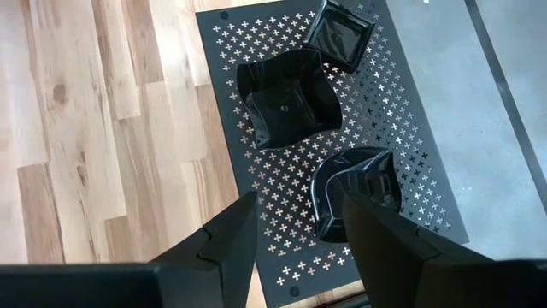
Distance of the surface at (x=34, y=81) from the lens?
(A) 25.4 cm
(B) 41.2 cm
B
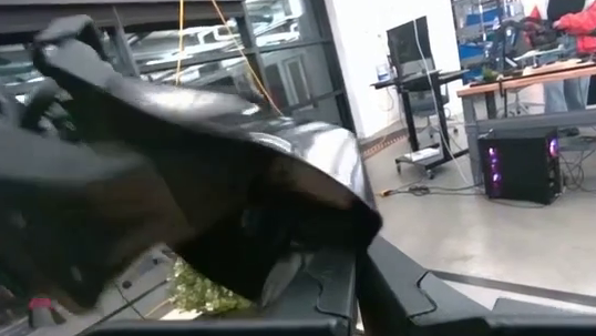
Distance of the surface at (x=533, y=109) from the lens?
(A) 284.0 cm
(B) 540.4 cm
A
